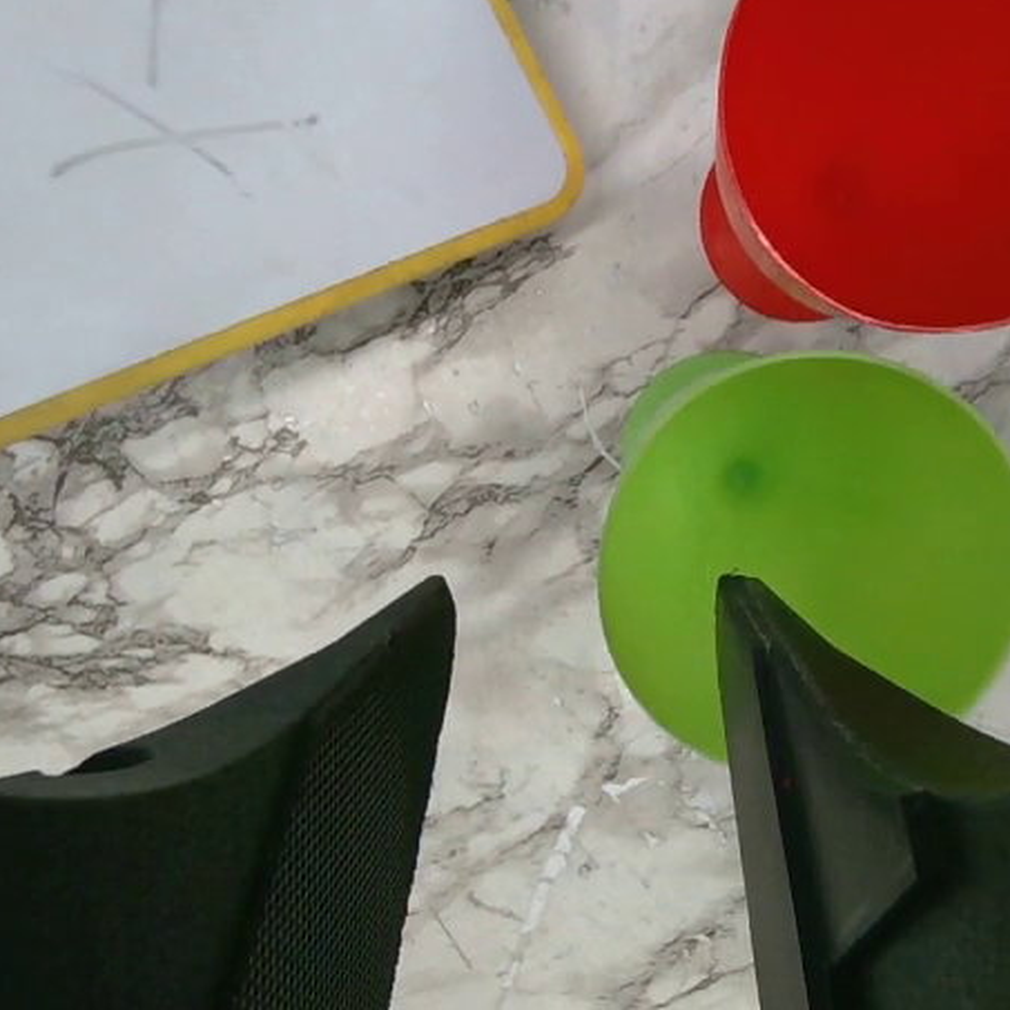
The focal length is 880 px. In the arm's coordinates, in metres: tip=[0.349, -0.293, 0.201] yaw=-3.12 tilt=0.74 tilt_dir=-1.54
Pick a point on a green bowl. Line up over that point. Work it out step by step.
Green bowl: pixel (915, 536)
Spot straight below the gripper: (589, 574)
Offset right in the image ≈ 0.071 m
Offset up in the image ≈ 0.000 m
Image right, in the arm's axes = (cos(yaw), sin(yaw)) = (cos(-3.12), sin(-3.12)) = (-1.000, -0.022)
Image up, in the arm's axes = (-sin(yaw), cos(yaw)) = (0.022, -1.000)
Move = offset right × image right + offset up × image up = 0.071 × (-1.000, -0.022) + 0.000 × (0.022, -1.000) = (-0.071, -0.002) m
Target = tip + move = (0.349, -0.293) + (-0.071, -0.002) = (0.278, -0.295) m
Length of the move = √((-0.071)² + (-0.002)²) = 0.071 m
Lined up before moving (within 0.02 m)? 0.071 ≥ 0.02, so no
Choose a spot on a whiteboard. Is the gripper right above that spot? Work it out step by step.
Whiteboard: pixel (170, 139)
Spot straight below the gripper: (589, 574)
Offset right in the image ≈ -0.111 m
Offset up in the image ≈ 0.097 m
Image right, in the arm's axes = (cos(yaw), sin(yaw)) = (cos(-3.12), sin(-3.12)) = (-1.000, -0.022)
Image up, in the arm's axes = (-sin(yaw), cos(yaw)) = (0.022, -1.000)
Move = offset right × image right + offset up × image up = -0.111 × (-1.000, -0.022) + 0.097 × (0.022, -1.000) = (0.113, -0.095) m
Target = tip + move = (0.349, -0.293) + (0.113, -0.095) = (0.462, -0.388) m
Length of the move = √(0.113² + (-0.095)²) = 0.148 m
Lined up (within 0.02 m)? 0.148 ≥ 0.02, so no
